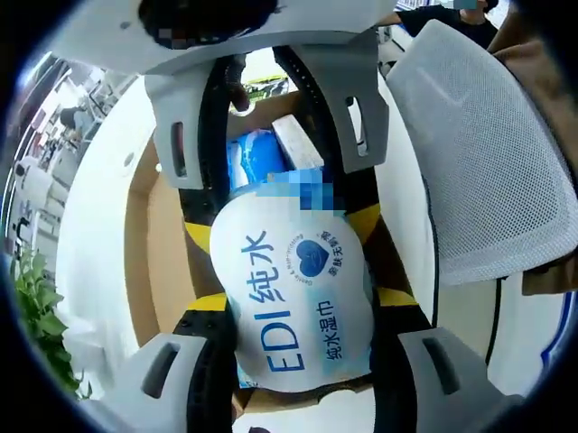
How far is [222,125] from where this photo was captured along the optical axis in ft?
0.262

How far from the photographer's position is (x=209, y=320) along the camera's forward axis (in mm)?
68

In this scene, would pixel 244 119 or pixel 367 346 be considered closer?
pixel 367 346

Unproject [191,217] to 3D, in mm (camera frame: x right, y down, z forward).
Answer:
(-58, 4, 94)

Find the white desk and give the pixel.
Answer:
(99, 194)

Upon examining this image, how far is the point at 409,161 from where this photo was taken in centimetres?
24.8

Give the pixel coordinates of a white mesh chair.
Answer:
(488, 153)

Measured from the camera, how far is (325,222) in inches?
3.55

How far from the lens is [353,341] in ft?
0.234

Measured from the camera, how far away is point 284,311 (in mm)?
78

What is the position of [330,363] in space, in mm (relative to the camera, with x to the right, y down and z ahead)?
(15, 72, 68)

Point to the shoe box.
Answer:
(158,257)

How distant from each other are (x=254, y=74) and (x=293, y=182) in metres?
0.421

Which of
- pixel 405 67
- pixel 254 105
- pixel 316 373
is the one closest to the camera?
pixel 316 373

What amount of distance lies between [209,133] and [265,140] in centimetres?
14.4

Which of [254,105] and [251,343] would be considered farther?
[254,105]

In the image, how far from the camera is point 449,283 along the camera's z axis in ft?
0.575

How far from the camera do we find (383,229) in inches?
5.12

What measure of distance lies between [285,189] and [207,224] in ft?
0.154

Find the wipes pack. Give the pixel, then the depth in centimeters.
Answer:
(293, 307), 7.8 centimeters

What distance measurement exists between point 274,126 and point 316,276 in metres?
0.180
